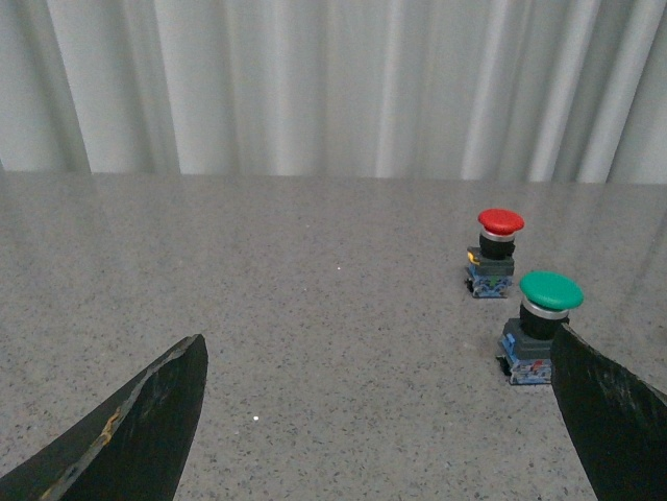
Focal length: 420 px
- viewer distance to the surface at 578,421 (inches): 3.5
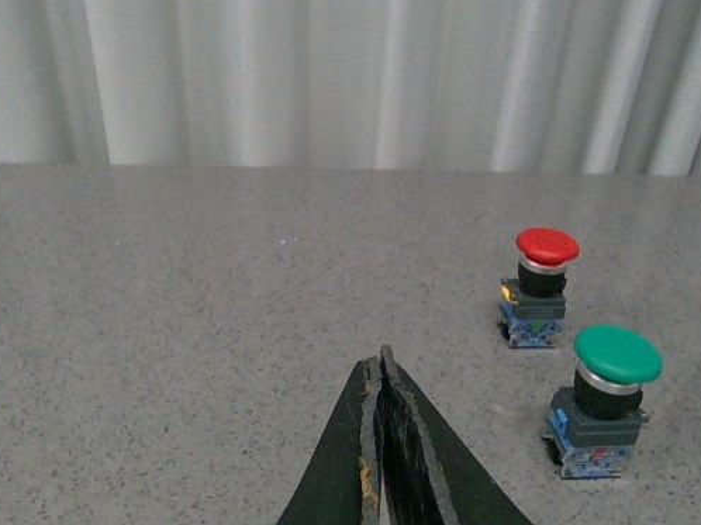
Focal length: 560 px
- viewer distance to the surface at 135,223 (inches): 21.2
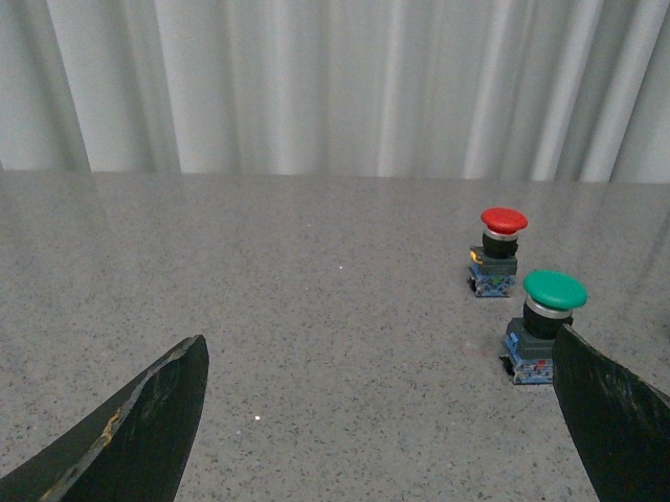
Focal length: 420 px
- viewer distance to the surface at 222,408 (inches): 10.7
